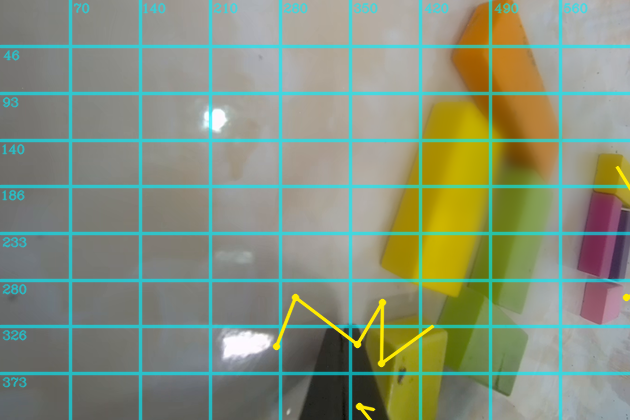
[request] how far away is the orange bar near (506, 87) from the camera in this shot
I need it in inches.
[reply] 4.8 inches.
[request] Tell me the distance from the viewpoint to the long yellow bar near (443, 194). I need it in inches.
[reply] 4.0 inches.
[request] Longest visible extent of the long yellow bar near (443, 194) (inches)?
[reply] 2.3 inches.
